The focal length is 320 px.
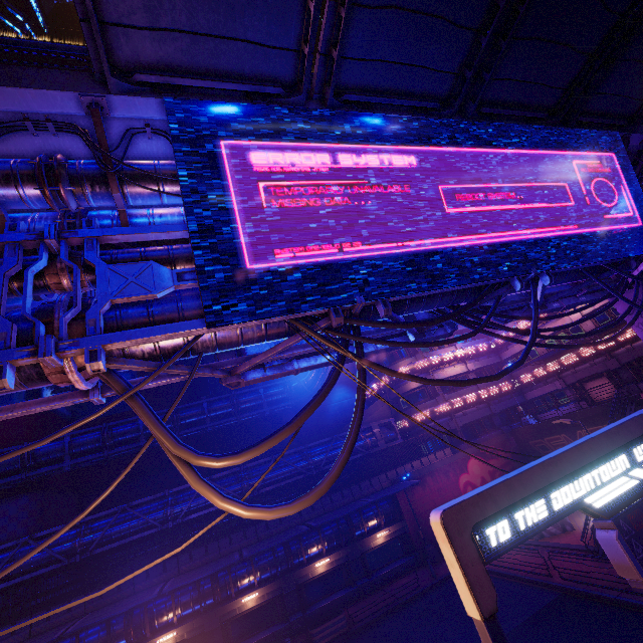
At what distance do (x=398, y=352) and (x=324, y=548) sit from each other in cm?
1928

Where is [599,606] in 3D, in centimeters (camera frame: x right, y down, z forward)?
(1152, 1181, 1333)

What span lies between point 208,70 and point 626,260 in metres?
12.4

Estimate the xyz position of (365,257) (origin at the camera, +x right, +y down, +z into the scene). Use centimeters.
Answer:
(89, -129, 652)

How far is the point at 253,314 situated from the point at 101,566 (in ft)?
84.7

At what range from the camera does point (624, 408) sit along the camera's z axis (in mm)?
22531

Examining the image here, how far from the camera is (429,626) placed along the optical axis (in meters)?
16.4

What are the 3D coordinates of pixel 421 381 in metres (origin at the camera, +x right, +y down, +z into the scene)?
(1.87, 1.12, 6.03)

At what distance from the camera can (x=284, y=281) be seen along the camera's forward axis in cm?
584

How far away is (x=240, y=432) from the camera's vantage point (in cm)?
4656

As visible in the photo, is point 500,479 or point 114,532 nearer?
point 500,479

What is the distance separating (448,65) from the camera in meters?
7.87

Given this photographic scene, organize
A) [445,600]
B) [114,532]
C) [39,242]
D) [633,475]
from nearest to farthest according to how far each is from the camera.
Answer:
[633,475] → [39,242] → [445,600] → [114,532]

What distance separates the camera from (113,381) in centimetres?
525

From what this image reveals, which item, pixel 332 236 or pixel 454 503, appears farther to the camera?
pixel 332 236

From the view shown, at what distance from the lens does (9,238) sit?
523 centimetres

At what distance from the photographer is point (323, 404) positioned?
38.1m

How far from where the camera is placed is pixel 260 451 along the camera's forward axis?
5.26 metres

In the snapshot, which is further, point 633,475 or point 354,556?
point 354,556

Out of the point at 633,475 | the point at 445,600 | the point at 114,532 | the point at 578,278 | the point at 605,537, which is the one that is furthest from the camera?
the point at 114,532

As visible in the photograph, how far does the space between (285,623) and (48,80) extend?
93.2 feet

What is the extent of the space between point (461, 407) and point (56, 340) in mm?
33624

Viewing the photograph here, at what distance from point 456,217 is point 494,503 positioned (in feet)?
19.8
